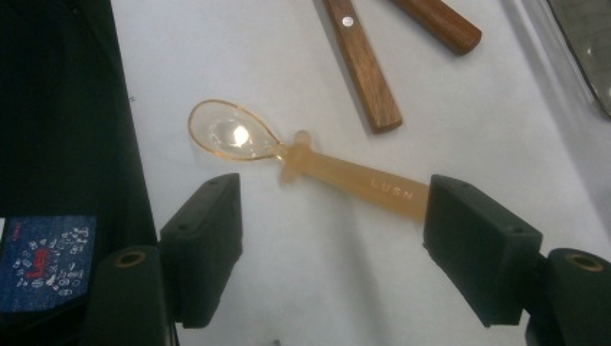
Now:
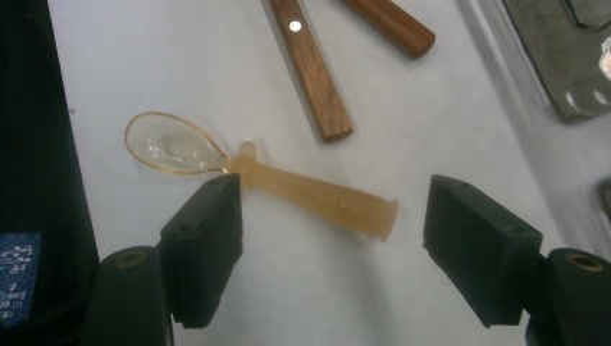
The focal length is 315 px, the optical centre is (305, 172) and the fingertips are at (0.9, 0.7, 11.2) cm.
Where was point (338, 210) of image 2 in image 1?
[392, 197]
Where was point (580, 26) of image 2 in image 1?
out of view
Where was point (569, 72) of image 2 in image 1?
out of view
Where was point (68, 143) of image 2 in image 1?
[128, 129]
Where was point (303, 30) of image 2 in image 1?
[355, 26]
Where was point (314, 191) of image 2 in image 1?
[368, 178]
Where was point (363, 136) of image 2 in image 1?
[411, 128]
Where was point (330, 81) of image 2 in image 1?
[381, 75]
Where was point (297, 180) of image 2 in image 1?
[350, 168]
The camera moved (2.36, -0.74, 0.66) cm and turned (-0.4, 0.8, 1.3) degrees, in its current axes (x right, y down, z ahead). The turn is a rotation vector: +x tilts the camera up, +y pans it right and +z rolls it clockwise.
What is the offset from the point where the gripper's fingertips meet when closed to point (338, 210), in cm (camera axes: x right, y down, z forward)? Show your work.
Same point in image 1: (392, 197)
Lens distortion: small
With the camera's turn undone = (392, 197) rotated by (0.4, -0.8, -1.3) degrees = (388, 193)
Shift in x = 388 - 338 = 50 px
Pixels from centre = 388 - 305 = 83 px
Depth = (focal length · move right - pixels from centre · move ahead) / shift = (315 · 2.36 - 83 · 0.66) / 50 = (743.4 - 54.78) / 50 = 688.62 / 50 = 13.8 cm
Right of the camera = (x - centre x) · depth / focal length = (338 - 305) · 13.8 / 315 = 1.4 cm
Down from the camera = (y - centre y) · depth / focal length = (210 - 172) · 13.8 / 315 = 1.7 cm
From the fingertips = (right, down, depth) - fingertips = (1.4, 1.7, 13.8) - (0.9, 0.7, 11.2) = (0.5, 1.0, 2.6) cm
Between the fingers? no
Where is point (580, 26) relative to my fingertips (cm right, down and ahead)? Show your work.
Same point in image 1: out of view, so can't triangulate
Estimated depth ≈ 13.7 cm
Right of the camera = (x - centre x) · depth / focal length = (580 - 305) · 13.7 / 315 = 12.0 cm
Down from the camera = (y - centre y) · depth / focal length = (26 - 172) · 13.7 / 315 = -6.3 cm
From the fingertips = (right, down, depth) - fingertips = (12.0, -6.3, 13.7) - (0.9, 0.7, 11.2) = (11.1, -7.0, 2.5) cm
Between the fingers? no
